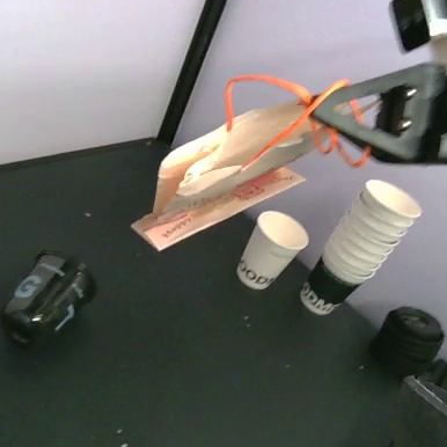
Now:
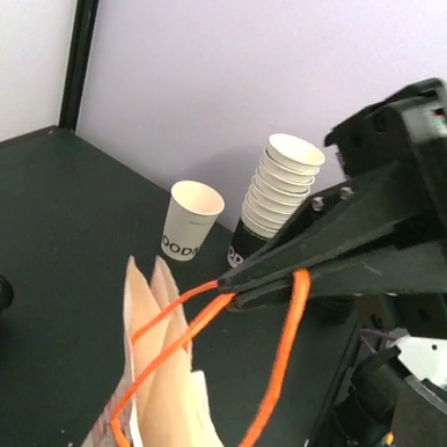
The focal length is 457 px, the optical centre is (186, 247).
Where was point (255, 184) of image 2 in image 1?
[342, 226]
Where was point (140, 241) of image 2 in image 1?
[219, 263]
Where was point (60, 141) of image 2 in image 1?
[156, 153]
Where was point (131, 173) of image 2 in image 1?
hidden
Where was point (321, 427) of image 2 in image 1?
out of view
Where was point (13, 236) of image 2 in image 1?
[101, 237]
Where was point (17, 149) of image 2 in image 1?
[117, 155]
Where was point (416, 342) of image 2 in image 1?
out of view
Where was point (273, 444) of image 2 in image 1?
out of view
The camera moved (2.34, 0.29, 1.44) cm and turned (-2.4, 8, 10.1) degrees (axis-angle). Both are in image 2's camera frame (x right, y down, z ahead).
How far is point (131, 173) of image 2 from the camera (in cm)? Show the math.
In image 1: hidden, so can't triangulate
Depth ≈ 91.8 cm
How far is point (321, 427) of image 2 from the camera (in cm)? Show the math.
In image 1: out of view, so can't triangulate
Depth ≈ 59.2 cm
